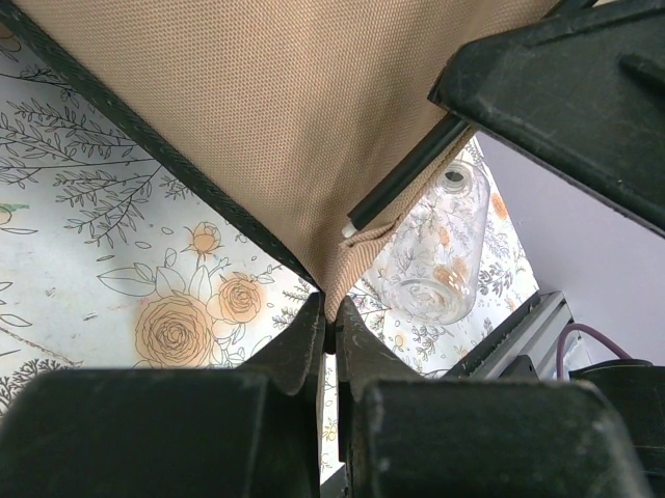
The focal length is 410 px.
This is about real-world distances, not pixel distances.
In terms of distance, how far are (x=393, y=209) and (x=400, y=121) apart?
0.03 metres

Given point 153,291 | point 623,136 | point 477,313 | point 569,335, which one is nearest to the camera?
point 623,136

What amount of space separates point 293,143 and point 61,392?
4.21 inches

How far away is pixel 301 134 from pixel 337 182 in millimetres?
20

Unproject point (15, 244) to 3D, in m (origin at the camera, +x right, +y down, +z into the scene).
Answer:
(-0.131, -0.004, 0.165)

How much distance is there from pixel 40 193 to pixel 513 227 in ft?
1.75

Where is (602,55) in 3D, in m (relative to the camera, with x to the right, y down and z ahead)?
(0.055, -0.040, 0.082)

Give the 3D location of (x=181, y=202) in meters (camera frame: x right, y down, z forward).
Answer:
(-0.084, -0.028, 0.222)

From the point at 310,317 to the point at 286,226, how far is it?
3.9 cm

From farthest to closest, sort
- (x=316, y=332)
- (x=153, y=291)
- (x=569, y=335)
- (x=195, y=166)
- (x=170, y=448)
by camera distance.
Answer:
(x=569, y=335)
(x=153, y=291)
(x=195, y=166)
(x=316, y=332)
(x=170, y=448)

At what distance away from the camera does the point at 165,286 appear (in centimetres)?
20.2

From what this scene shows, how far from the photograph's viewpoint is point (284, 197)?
137 millimetres

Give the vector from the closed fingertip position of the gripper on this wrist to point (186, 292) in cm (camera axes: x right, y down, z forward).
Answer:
(-7.4, 0.1, 6.0)

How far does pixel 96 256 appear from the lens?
7.26 inches

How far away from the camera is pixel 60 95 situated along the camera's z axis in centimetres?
19.6

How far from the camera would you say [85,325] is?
0.568 feet

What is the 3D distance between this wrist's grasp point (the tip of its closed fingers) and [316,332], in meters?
0.04

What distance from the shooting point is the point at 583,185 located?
0.09 m

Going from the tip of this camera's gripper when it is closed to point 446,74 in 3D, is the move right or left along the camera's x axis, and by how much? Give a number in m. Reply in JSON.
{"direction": "right", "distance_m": 0.027}

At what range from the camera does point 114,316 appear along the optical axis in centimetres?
18.2

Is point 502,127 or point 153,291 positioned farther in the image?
point 153,291

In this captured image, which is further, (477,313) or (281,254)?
(477,313)

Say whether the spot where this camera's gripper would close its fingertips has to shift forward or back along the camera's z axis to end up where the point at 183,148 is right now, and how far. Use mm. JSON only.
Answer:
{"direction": "back", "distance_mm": 18}

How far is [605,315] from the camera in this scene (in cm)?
57.8

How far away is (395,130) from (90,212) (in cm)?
14.8

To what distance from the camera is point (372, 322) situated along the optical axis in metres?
0.11

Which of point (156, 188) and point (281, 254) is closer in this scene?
point (281, 254)
